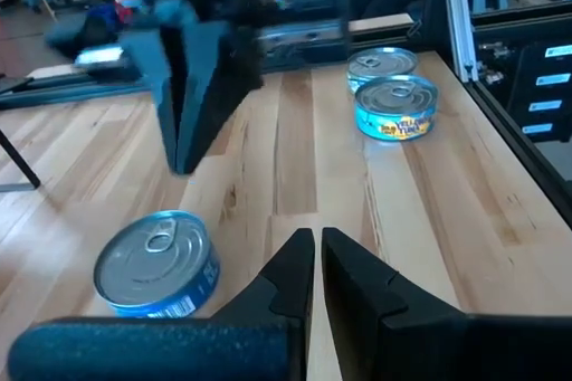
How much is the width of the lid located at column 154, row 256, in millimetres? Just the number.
80
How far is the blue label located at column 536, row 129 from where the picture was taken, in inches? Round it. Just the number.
23
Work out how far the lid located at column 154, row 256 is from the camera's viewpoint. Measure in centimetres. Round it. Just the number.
26
